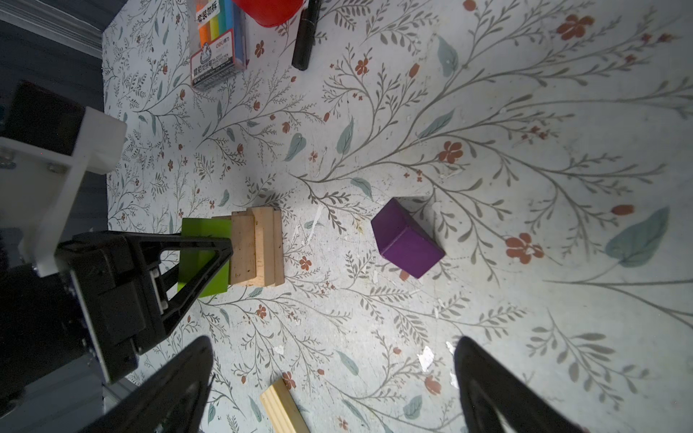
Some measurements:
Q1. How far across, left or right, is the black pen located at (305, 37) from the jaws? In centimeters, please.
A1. 2.4 centimeters left

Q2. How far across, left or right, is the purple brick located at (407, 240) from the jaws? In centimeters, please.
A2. 5.3 centimeters right

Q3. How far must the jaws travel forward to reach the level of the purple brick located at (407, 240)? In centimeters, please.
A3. 8.2 centimeters

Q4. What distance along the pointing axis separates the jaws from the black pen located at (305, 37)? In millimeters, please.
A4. 217 millimeters

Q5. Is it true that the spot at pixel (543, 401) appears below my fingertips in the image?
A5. yes

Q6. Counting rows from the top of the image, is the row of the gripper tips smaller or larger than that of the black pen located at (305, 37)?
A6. larger

